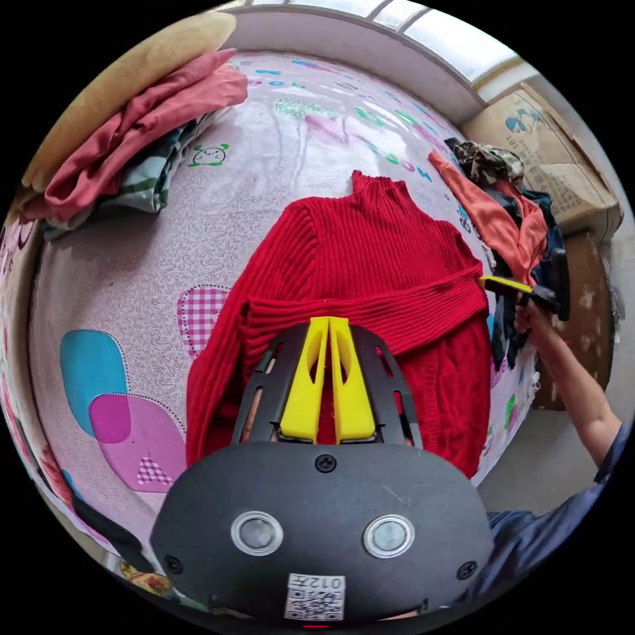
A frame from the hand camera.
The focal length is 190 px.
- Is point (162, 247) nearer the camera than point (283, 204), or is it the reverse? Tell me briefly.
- point (162, 247)
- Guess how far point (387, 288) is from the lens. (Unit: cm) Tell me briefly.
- Maybe 22.4 cm.
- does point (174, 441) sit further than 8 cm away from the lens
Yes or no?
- Yes.
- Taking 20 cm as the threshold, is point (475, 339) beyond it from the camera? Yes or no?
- Yes.
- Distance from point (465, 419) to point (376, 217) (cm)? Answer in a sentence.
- I'd say 40.9 cm.
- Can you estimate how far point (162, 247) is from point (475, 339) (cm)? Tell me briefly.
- Straight line: 52.8 cm.
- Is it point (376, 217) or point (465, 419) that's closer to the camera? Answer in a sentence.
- The closer one is point (376, 217).
